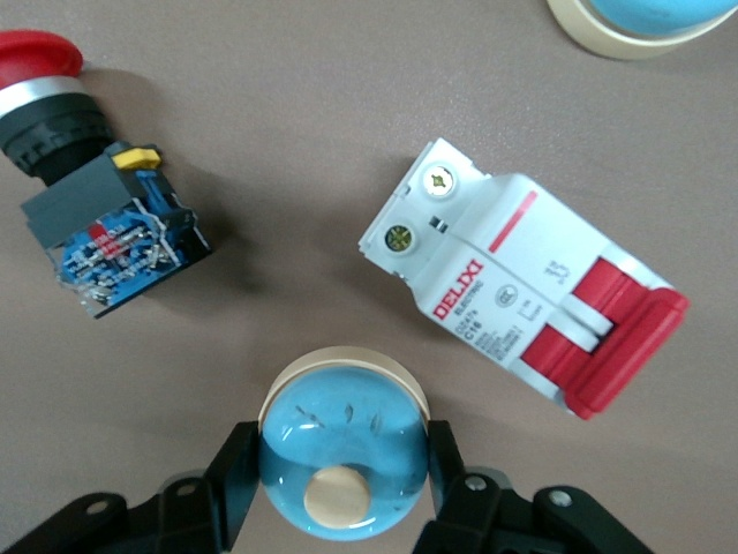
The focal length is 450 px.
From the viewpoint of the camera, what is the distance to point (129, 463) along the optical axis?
0.175m

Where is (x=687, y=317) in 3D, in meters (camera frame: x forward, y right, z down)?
(0.161, 0.115, 0.014)

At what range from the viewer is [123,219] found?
130 mm

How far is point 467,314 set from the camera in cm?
9.5

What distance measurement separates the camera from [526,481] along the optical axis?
0.573 feet

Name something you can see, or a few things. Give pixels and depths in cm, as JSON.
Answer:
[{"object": "bell", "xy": [344, 456], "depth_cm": 13.4}]

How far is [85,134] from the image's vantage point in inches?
5.09

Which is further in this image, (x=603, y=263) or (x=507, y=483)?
(x=507, y=483)

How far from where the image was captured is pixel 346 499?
132 mm

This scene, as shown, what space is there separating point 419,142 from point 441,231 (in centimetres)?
5.0

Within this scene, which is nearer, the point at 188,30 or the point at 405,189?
the point at 405,189

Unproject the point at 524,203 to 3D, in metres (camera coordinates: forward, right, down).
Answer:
(0.090, 0.031, -0.015)

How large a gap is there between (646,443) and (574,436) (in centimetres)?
2.8

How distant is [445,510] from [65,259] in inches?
4.96

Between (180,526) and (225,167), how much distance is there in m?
0.109

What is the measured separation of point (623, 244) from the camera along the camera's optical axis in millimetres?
156

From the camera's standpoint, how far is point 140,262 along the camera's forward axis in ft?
0.430
